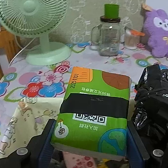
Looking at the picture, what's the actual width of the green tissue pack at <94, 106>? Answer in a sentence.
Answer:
It's about 0.051 meters across.
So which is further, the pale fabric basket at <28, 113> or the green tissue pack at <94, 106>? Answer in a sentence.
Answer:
The pale fabric basket is deeper.
